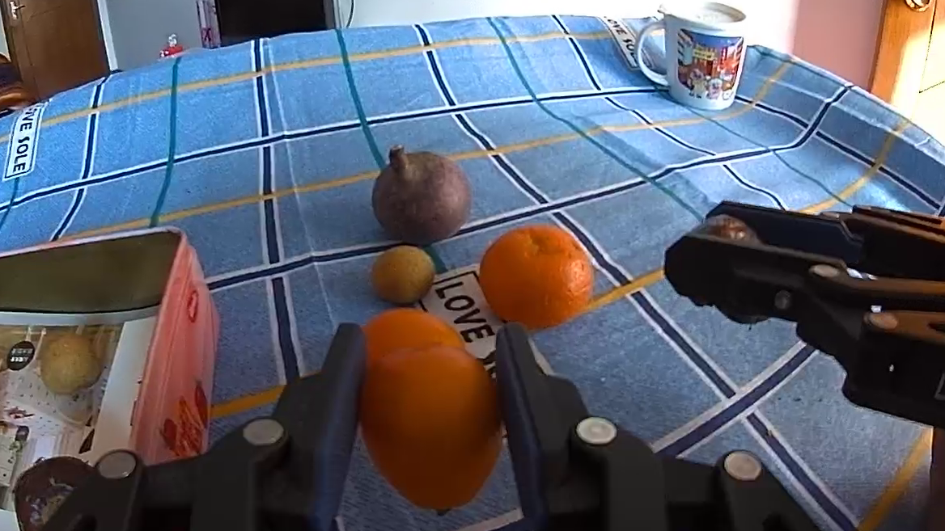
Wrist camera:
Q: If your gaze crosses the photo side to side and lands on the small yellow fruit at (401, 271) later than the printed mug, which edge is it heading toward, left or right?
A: left
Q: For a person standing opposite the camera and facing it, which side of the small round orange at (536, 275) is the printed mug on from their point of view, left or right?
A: left
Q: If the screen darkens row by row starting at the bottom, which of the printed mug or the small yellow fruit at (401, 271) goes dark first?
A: the small yellow fruit
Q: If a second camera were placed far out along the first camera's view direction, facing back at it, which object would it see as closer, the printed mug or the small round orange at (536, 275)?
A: the printed mug
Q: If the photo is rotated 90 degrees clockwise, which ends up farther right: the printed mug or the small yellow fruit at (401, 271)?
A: the printed mug
